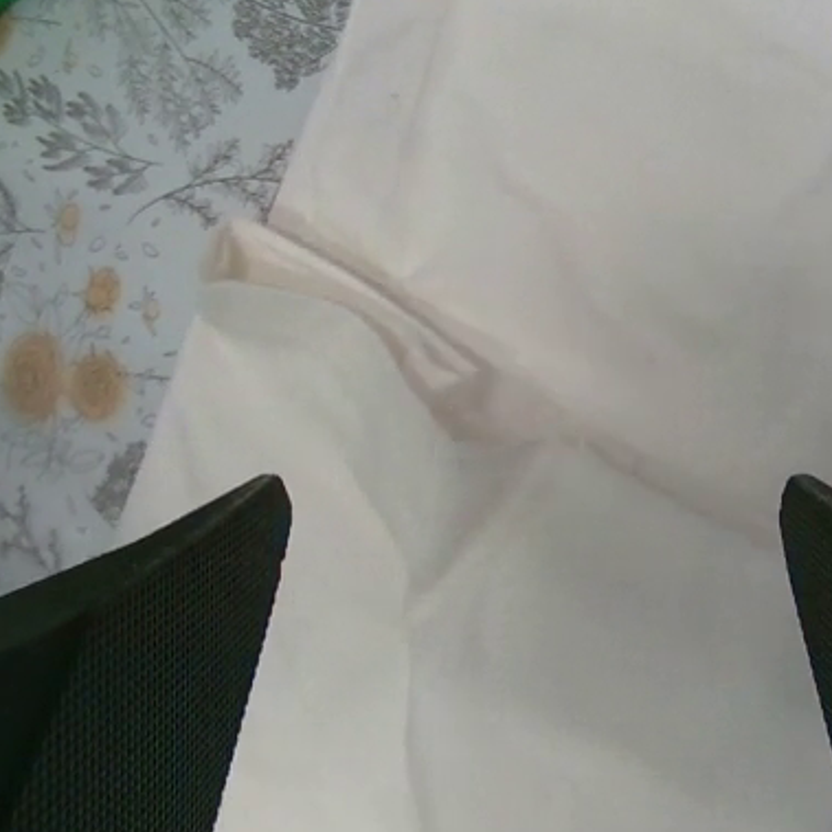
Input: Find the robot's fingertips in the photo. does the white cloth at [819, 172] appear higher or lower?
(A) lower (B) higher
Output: (B)
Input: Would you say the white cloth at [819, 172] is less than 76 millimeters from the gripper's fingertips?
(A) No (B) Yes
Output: (A)
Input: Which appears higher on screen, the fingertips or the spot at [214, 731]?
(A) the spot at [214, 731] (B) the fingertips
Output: (B)
